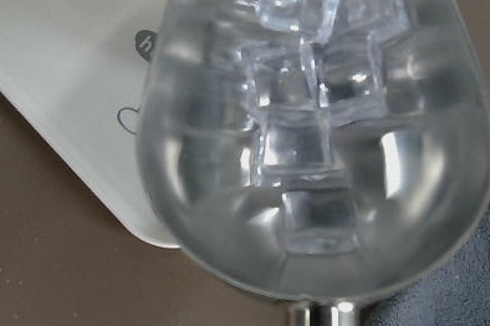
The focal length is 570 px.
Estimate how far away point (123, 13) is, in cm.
33.8
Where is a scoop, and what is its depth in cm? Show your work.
Location: (371, 197)
Opposite edges: (153, 209), (485, 209)
Size in pixels = 485 − 153 = 332 px
Physical size ≈ 9.0 cm
Depth = focal length × physical size ÷ size in pixels = 570 × 9.0 ÷ 332 = 15.5 cm
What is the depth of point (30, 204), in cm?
31.5
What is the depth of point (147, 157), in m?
0.15
